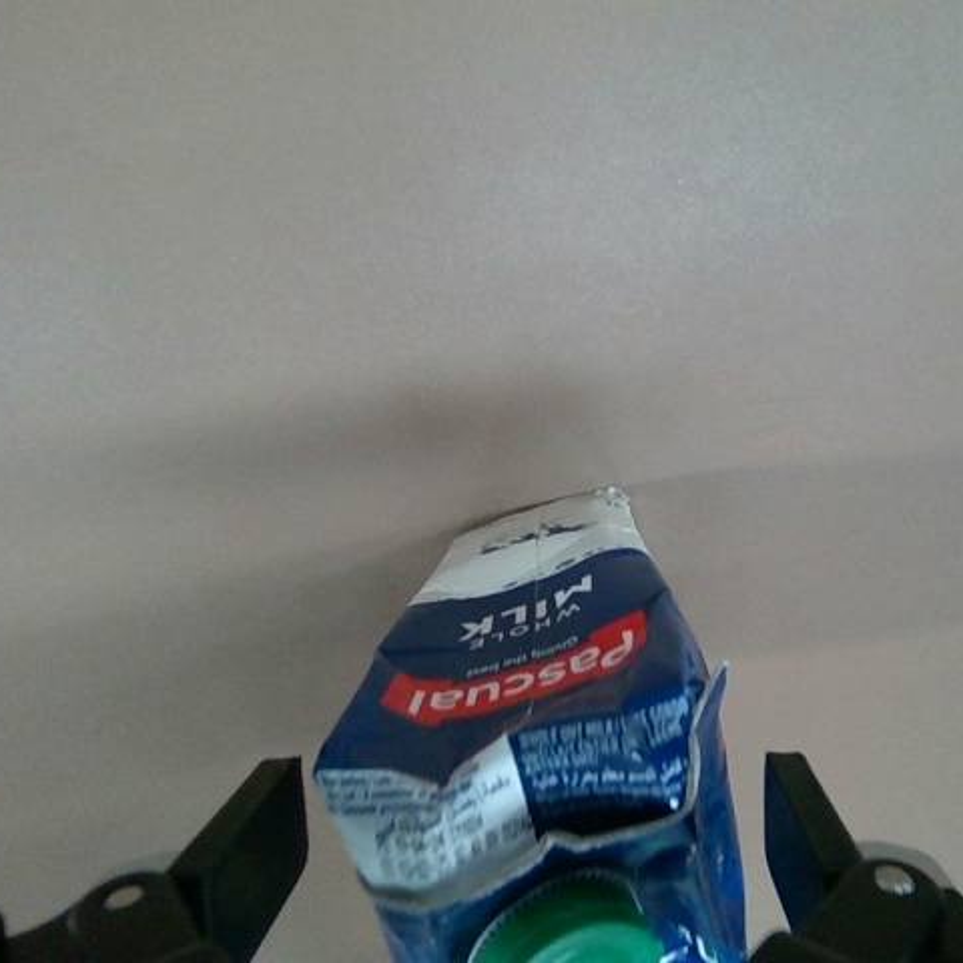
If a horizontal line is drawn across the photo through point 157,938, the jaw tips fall above it.
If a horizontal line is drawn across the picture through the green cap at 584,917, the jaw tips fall above it.
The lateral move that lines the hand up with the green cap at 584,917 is 1.0 cm to the right.
